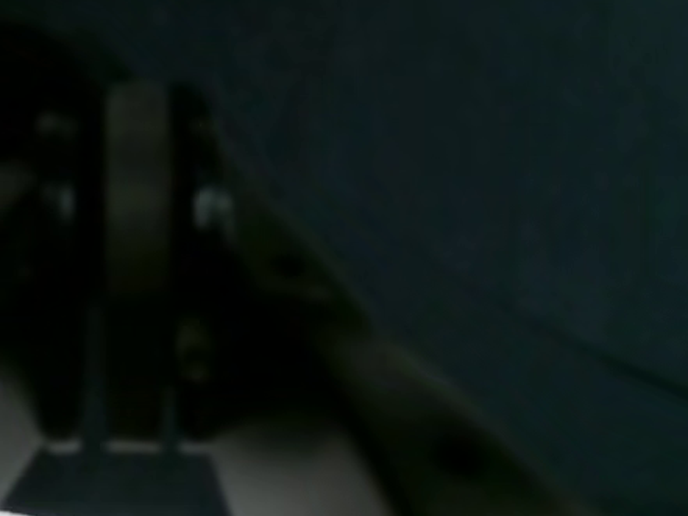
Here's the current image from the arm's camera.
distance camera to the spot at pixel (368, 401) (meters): 0.071
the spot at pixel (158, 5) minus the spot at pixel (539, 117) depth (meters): -0.107
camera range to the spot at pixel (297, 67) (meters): 0.236
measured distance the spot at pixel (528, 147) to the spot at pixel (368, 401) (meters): 0.248
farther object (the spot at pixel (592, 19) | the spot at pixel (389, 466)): spot at pixel (592, 19)
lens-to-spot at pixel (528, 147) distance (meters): 0.307
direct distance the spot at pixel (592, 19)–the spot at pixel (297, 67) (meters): 0.143
